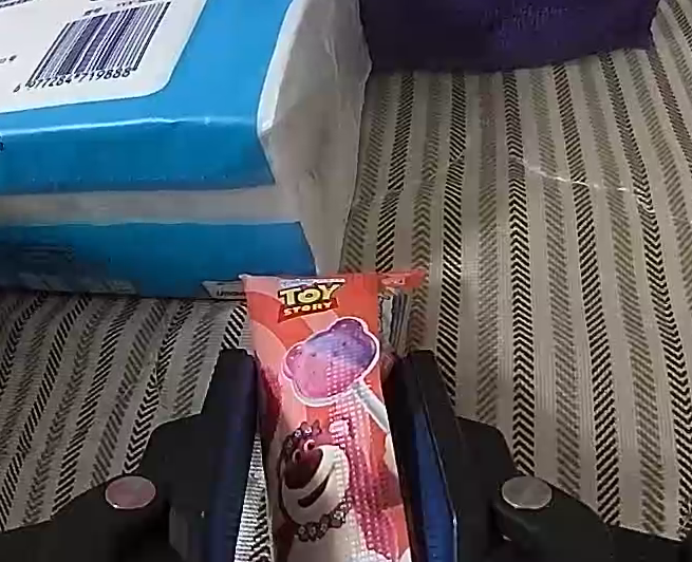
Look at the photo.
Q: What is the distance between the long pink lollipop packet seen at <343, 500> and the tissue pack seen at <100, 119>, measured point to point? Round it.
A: The real-world distance between the long pink lollipop packet seen at <343, 500> and the tissue pack seen at <100, 119> is approximately 0.08 meters.
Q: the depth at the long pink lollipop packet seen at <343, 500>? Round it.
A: Measured from the camera, the long pink lollipop packet seen at <343, 500> is 0.10 meters away.
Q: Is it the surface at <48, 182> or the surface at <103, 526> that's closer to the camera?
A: Comparing the surface at <48, 182> and the surface at <103, 526>, the smaller distance from the camera belongs to the surface at <103, 526>.
